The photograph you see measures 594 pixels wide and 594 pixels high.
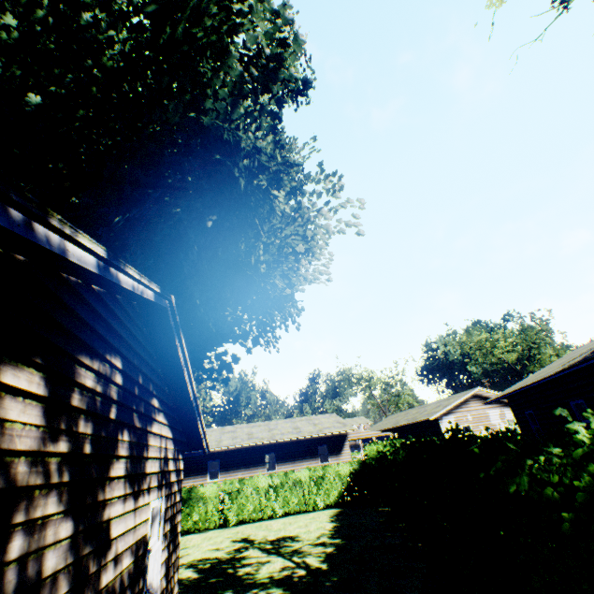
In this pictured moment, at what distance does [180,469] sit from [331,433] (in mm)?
22588

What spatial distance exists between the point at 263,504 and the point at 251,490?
1.07 meters

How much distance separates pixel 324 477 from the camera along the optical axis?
18.2m

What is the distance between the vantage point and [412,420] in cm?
3192

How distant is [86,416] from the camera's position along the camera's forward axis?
3411mm

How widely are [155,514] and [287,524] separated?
11.8m

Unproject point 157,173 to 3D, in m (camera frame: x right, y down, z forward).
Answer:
(-5.06, -4.48, 10.85)

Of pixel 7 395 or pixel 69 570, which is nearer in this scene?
pixel 7 395

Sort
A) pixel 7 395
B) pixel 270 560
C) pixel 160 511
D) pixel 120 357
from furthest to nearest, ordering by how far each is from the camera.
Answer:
pixel 270 560, pixel 160 511, pixel 120 357, pixel 7 395

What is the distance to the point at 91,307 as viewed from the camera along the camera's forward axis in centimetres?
363

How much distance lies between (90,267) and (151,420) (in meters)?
4.22

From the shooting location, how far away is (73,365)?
3.19m

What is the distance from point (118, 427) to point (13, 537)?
1999mm

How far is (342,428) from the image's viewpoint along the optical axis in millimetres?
28754

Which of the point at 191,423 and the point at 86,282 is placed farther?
the point at 191,423

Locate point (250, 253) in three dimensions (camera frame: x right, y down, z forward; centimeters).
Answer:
(-158, -145, 1003)

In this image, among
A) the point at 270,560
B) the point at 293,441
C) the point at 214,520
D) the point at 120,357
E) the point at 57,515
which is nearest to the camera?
the point at 57,515

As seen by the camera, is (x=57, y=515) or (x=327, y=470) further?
(x=327, y=470)

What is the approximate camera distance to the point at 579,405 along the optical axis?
58.3ft

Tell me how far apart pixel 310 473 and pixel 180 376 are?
1513 cm

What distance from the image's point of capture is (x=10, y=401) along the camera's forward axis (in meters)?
2.32

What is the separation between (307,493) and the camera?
17586 millimetres

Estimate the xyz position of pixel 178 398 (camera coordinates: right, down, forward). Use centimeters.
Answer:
(-295, 252, 742)
